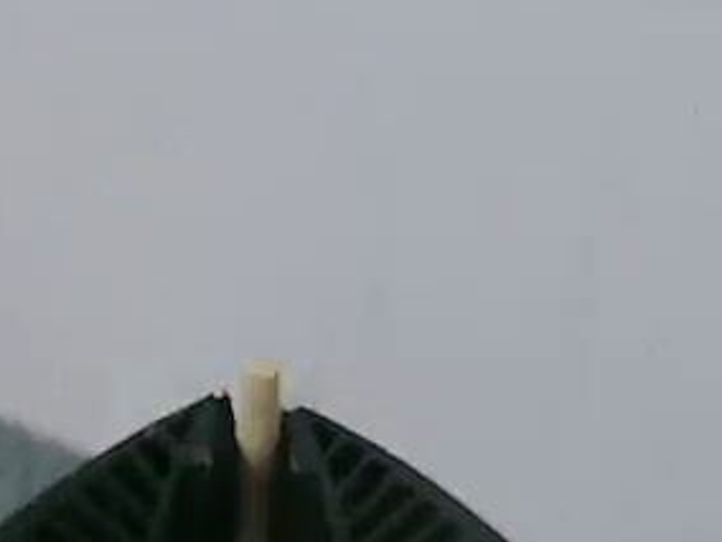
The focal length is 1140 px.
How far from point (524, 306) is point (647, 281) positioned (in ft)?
0.15

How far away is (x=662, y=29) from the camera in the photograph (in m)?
0.35

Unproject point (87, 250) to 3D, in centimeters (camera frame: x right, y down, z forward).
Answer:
(-12.2, -0.9, 50.7)

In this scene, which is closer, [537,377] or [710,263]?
[710,263]

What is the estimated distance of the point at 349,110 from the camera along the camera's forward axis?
41.3cm

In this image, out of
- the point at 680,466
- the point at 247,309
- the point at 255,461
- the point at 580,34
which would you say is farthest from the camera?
the point at 247,309

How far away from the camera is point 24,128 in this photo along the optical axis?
0.50 m

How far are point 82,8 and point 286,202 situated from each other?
0.375 feet

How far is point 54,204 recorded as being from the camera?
1.659 feet

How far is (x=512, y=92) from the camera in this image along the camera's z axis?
1.246 feet

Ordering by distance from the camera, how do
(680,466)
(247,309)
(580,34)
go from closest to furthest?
(580,34), (680,466), (247,309)

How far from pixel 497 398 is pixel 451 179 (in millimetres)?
88

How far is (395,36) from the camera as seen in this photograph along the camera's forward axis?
0.39 m

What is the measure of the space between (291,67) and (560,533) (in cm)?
20.5

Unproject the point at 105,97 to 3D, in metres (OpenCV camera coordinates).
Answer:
(-0.105, -0.071, 0.466)

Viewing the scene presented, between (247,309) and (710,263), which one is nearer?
(710,263)

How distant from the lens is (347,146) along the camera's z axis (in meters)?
0.42

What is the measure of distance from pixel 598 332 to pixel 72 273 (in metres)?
0.24

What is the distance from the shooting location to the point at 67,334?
1.760ft

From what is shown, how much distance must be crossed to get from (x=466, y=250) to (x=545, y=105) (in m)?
0.07

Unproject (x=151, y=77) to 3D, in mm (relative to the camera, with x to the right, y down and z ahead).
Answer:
(-84, -77, 451)

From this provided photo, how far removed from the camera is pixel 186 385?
0.51m

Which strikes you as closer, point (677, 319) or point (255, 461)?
point (255, 461)
